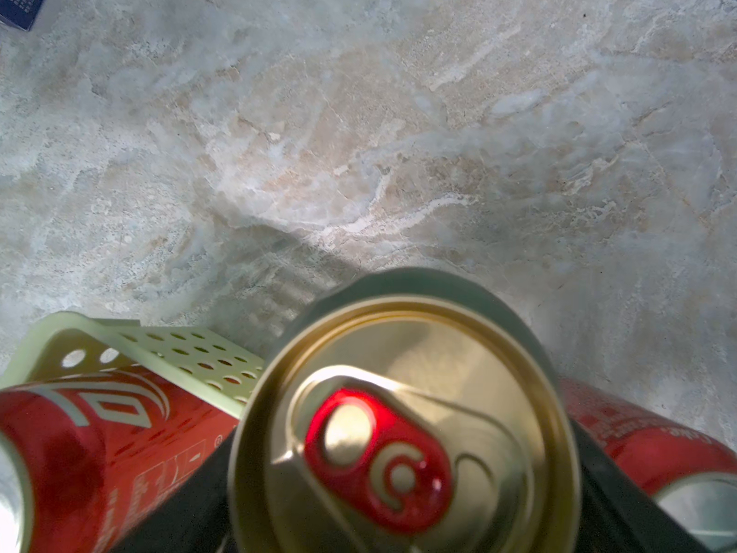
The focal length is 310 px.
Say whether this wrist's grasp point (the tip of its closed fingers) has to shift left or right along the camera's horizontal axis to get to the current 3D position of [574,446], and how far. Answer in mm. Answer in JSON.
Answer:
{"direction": "right", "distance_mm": 25}

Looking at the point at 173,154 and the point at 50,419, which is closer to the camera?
the point at 50,419

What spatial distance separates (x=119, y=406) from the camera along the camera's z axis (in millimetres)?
130

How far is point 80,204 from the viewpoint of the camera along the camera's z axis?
249mm

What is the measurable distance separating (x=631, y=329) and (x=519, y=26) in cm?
22.8

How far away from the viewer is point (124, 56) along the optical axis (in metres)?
0.270

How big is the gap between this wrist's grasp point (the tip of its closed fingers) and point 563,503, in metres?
0.045

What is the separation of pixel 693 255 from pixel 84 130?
0.450 metres

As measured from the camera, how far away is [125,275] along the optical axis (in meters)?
0.234

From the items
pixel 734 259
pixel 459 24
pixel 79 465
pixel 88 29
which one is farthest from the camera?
pixel 88 29

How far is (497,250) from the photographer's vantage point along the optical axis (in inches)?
8.08

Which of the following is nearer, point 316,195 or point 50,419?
point 50,419

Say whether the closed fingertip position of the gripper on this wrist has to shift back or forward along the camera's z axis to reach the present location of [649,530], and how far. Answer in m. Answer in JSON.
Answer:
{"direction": "back", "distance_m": 0.037}

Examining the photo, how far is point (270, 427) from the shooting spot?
6.4 centimetres

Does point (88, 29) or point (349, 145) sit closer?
point (349, 145)

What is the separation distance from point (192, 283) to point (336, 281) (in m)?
0.099

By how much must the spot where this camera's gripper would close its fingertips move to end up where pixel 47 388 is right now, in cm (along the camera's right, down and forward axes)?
(-12.4, -1.4, 2.5)

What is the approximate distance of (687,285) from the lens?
185 millimetres

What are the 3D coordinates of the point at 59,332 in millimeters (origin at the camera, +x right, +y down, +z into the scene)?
(-124, 21, 139)

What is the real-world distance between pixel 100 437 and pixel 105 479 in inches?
0.51

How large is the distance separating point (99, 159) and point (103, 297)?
0.100m

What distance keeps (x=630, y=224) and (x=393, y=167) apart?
169mm

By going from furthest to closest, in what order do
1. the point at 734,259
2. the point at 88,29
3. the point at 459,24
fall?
the point at 88,29 > the point at 459,24 > the point at 734,259

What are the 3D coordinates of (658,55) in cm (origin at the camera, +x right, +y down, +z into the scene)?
(22.4, -15.9, 21.5)

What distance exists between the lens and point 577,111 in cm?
21.5

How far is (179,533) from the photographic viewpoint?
73mm

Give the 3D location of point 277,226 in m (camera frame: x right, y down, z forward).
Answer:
(-0.062, -0.033, 0.227)
